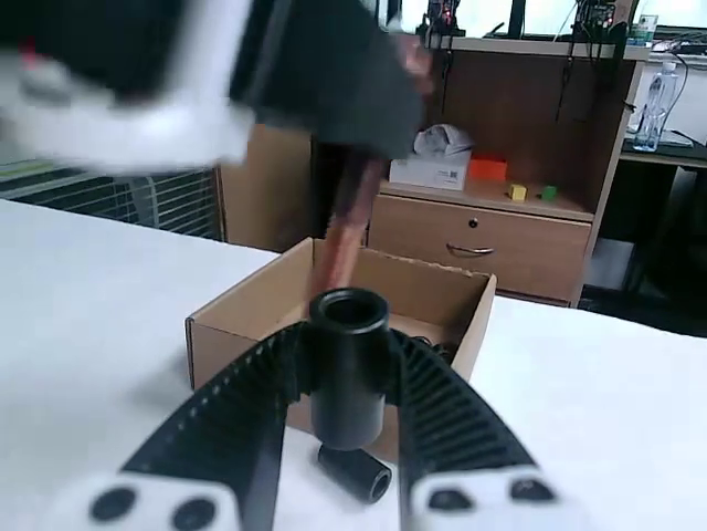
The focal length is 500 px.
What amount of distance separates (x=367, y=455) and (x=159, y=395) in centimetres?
15.3

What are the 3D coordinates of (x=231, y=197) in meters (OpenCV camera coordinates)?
(-0.416, -0.216, 1.574)

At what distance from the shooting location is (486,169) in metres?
1.819

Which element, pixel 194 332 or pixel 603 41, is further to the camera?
pixel 603 41

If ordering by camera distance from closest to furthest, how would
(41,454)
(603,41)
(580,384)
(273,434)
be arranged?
(273,434)
(41,454)
(580,384)
(603,41)

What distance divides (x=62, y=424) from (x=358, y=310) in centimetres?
27.8

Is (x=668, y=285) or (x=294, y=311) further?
(x=668, y=285)

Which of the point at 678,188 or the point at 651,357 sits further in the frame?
the point at 678,188

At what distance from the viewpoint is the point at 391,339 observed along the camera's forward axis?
0.422 ft

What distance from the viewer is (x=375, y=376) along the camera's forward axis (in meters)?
0.128

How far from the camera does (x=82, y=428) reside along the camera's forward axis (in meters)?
0.314

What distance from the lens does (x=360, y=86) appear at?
0.107 m

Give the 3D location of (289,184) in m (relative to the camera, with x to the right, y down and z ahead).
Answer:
(-0.283, -0.316, 1.924)

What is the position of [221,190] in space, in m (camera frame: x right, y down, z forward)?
(-0.435, -0.230, 1.533)

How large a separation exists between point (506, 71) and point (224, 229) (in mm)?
1075

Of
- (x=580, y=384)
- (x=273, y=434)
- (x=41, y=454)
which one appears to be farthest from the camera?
(x=580, y=384)

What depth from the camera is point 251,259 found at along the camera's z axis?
0.570m

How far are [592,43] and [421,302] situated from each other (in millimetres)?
1384

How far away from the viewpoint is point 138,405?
33.8 cm

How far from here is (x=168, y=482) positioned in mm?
78

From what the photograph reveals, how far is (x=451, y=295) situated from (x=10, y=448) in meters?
0.345

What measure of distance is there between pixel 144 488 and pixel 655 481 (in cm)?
33.6

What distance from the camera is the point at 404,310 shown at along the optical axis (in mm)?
485
